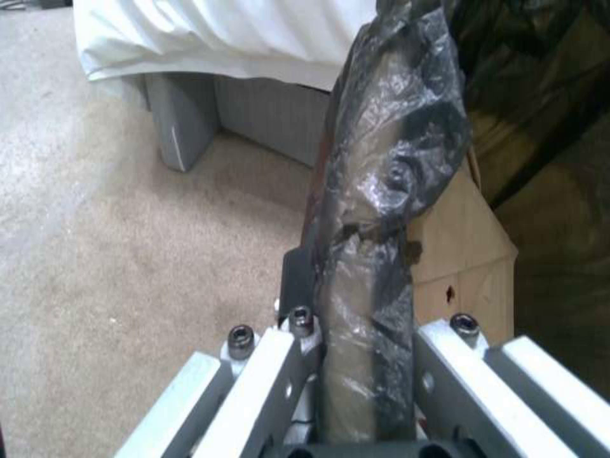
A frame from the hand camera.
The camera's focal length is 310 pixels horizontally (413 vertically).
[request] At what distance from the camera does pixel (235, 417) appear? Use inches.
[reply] I'd estimate 2.8 inches.
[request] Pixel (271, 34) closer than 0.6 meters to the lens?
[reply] Yes.
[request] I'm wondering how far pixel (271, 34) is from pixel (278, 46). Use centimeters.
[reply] It comes to 1.4 centimeters.
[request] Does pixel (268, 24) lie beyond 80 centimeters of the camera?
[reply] No.
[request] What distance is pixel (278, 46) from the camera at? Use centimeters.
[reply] It's about 39.4 centimeters away.
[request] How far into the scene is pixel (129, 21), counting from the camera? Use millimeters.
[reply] Maybe 422 millimeters.
